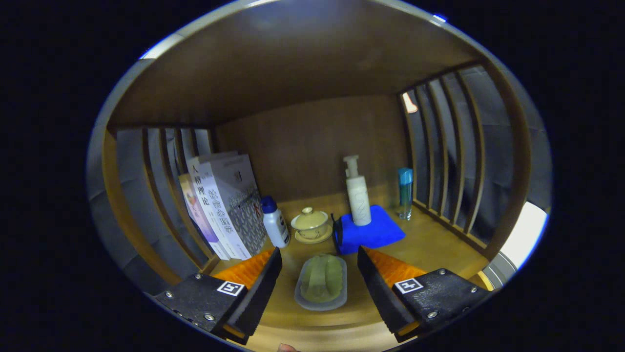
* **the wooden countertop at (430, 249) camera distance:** 218 millimetres
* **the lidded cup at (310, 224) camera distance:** 317 millimetres
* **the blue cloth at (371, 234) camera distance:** 299 millimetres
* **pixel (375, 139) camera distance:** 386 millimetres
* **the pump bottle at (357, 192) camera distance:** 335 millimetres
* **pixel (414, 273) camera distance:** 76 millimetres
